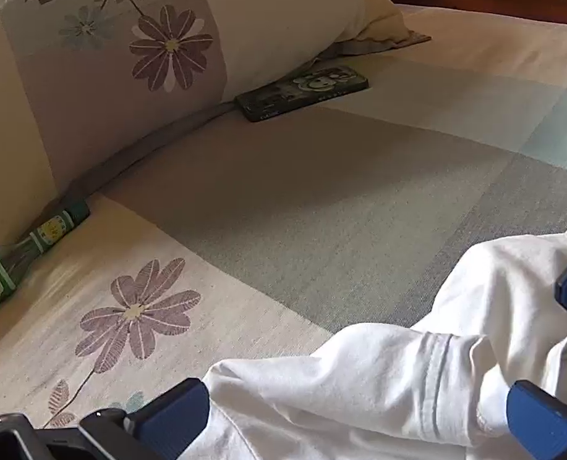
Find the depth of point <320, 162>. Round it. Approximately 0.43 meters.
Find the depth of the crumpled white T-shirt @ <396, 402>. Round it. Approximately 0.18 meters.
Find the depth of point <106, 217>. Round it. Approximately 0.46 meters.
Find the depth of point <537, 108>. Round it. Approximately 0.43 meters.
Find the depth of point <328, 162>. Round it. Approximately 0.43 meters.
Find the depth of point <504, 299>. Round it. Approximately 0.20 meters.
